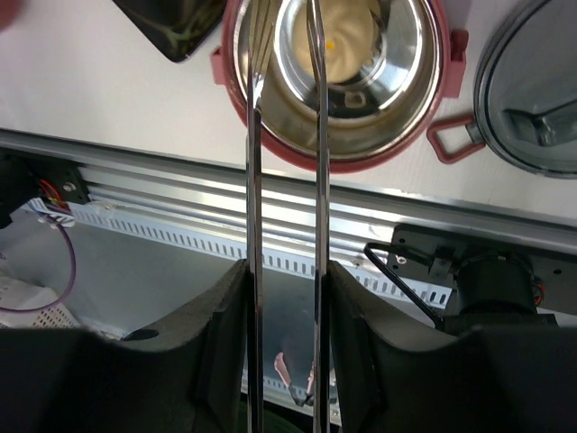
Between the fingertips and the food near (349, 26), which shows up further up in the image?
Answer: The food near (349, 26) is further up in the image.
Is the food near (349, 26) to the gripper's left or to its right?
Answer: My answer: right.
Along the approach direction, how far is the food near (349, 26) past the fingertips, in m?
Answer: 0.157 metres ahead.
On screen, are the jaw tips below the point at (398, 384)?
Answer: No.
